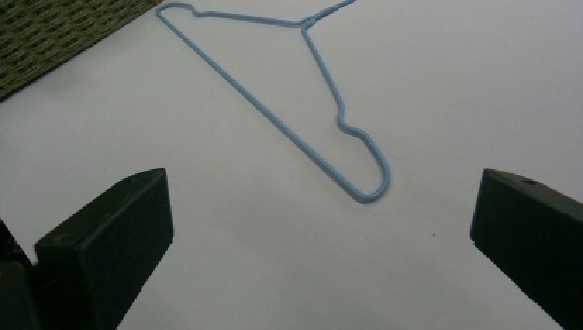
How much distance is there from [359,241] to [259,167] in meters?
0.09

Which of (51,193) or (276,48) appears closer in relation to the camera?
(51,193)

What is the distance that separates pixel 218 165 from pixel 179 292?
9.5cm

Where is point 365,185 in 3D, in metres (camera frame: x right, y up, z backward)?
(0.051, -0.014, -0.210)

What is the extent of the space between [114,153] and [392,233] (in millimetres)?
239

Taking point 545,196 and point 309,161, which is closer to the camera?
point 545,196

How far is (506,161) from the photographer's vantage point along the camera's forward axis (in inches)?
7.99

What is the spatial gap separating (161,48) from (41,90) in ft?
0.47

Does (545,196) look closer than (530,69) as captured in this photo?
Yes

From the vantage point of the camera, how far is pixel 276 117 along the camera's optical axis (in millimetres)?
259

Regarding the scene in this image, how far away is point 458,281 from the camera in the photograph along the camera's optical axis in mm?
167

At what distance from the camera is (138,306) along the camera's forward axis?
188mm

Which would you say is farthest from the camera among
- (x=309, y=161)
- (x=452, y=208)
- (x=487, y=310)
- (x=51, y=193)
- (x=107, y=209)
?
(x=51, y=193)

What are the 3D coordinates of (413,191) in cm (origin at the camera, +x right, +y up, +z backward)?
(8.0, -1.7, -20.2)

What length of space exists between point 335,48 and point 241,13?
144mm

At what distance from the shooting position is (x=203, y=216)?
218 mm

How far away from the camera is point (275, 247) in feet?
0.64

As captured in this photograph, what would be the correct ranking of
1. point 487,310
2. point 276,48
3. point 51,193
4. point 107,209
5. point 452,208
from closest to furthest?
1. point 107,209
2. point 487,310
3. point 452,208
4. point 51,193
5. point 276,48

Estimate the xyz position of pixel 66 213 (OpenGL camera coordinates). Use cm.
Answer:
(-17.6, -3.8, -23.8)

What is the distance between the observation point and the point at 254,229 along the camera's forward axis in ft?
0.67

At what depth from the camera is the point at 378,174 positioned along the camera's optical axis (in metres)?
0.21

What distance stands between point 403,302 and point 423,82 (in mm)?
178

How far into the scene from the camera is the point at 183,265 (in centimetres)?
19.9
